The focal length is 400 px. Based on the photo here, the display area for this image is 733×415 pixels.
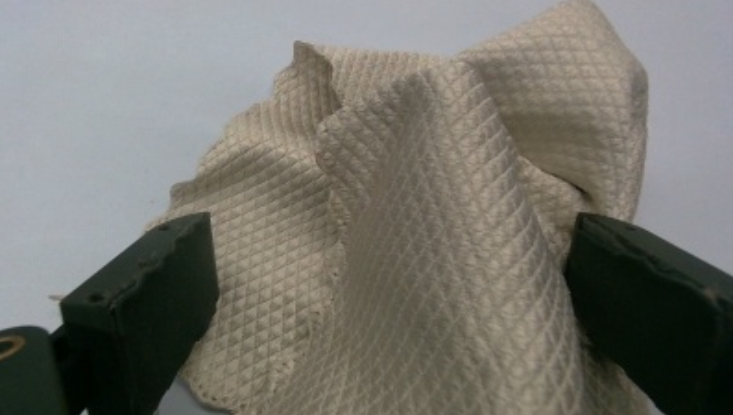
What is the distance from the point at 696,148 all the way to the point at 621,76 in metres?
0.069

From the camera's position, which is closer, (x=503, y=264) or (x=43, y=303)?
(x=503, y=264)

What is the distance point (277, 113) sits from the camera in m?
0.109

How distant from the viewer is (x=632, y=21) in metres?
0.159

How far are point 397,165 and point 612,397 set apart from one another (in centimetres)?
6.4

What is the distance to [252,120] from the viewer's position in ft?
0.353

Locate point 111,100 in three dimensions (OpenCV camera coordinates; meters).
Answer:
(-0.086, -0.036, 0.132)

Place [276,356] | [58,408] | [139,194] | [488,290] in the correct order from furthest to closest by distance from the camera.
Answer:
[139,194] → [276,356] → [488,290] → [58,408]

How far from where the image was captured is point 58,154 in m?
0.122

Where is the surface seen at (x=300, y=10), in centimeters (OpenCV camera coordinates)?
(-2.6, -7.7, 15.6)

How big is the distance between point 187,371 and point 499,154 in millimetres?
82

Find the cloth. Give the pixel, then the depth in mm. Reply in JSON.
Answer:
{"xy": [429, 229], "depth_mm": 73}

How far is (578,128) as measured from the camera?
0.086 m

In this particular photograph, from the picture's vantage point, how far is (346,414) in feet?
0.240

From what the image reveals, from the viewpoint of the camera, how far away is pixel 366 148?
0.090 meters

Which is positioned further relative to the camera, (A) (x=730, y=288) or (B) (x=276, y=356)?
(B) (x=276, y=356)

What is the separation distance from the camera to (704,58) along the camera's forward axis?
15.0cm
